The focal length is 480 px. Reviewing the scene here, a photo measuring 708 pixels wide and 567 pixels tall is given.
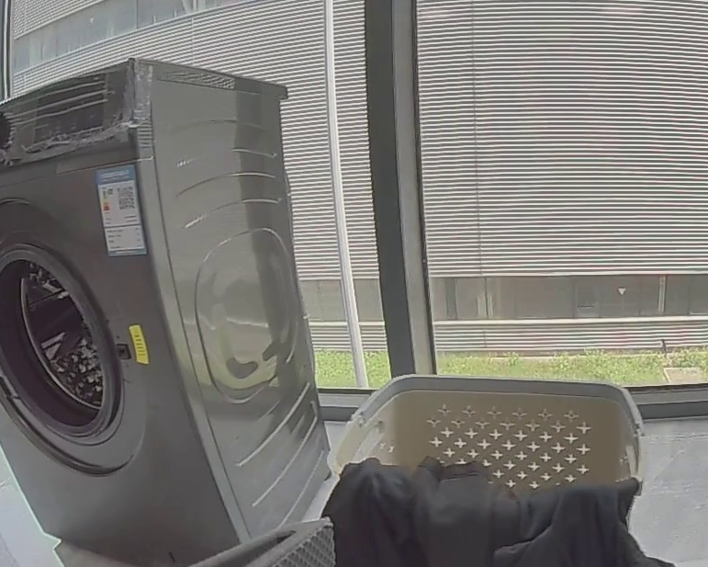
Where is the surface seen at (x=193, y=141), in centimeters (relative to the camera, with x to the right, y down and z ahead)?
(-23.5, -19.6, 69.2)

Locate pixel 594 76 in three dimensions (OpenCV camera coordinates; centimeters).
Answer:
(51.4, -48.3, 93.4)

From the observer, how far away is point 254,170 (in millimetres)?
849

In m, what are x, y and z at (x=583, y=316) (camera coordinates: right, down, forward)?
(0.565, 0.085, 1.098)

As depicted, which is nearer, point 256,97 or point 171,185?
point 171,185

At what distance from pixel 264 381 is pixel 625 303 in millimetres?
850

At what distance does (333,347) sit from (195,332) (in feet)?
2.259

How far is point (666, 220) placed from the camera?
3.142ft

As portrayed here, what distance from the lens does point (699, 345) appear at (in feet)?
3.300

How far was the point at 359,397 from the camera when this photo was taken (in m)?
1.350

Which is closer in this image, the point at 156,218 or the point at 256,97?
the point at 156,218

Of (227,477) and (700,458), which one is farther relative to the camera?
(700,458)

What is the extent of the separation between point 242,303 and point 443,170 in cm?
57.9

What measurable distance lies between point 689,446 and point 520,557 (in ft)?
2.497

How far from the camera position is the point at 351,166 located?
1.182 metres

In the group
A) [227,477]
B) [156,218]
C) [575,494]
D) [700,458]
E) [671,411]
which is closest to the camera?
[575,494]

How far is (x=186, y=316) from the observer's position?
684 mm

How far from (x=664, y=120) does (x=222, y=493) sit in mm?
1150

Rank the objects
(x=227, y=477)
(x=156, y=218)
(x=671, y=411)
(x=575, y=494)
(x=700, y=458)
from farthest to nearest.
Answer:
(x=671, y=411)
(x=700, y=458)
(x=227, y=477)
(x=156, y=218)
(x=575, y=494)

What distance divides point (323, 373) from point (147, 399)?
0.732 meters

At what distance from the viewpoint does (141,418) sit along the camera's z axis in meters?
0.724

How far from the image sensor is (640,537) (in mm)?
693

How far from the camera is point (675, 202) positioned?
0.938 meters
